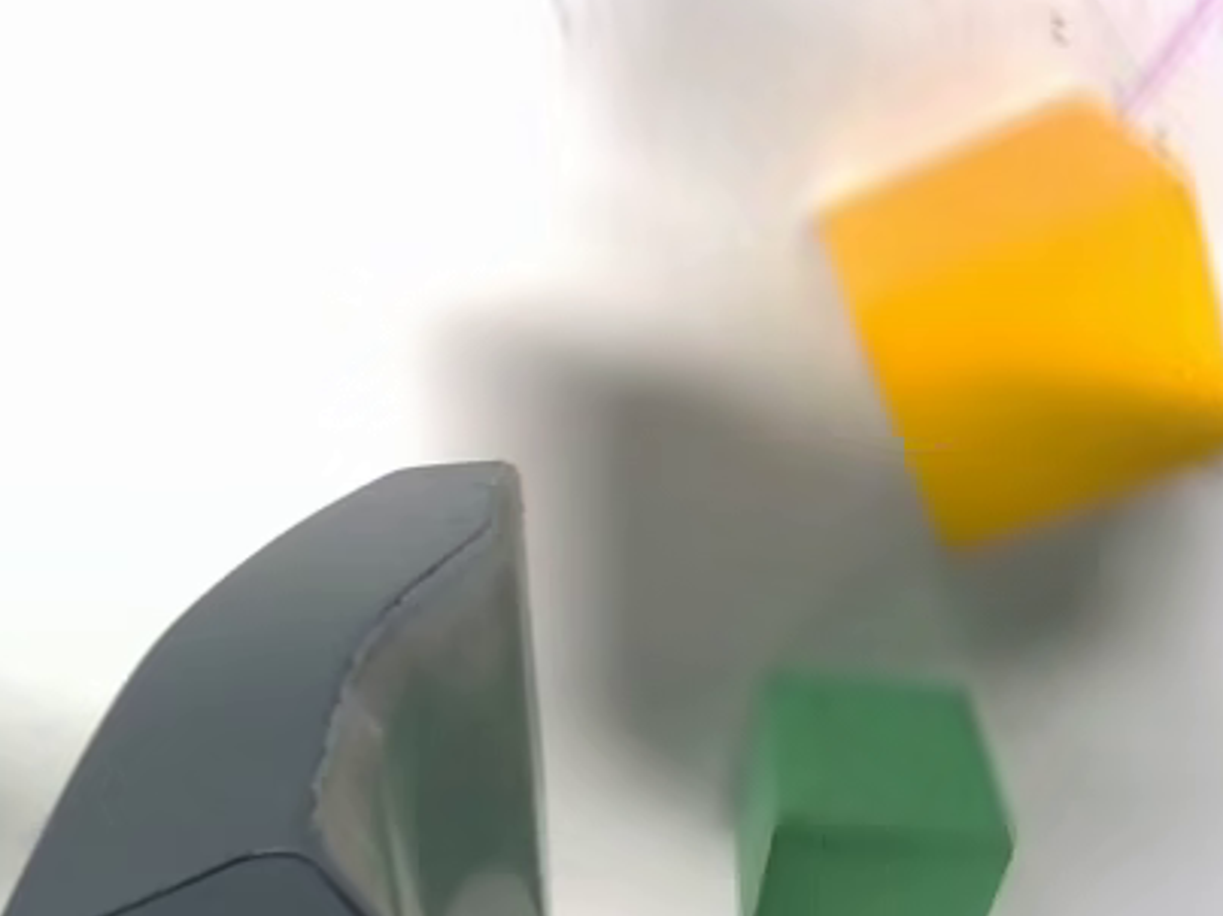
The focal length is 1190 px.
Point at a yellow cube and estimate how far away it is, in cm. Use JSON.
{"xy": [1024, 277], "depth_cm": 14.3}
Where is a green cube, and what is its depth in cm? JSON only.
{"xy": [875, 847], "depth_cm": 19.6}
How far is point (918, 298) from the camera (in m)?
0.147
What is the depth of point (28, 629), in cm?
24.3
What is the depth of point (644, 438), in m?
0.203
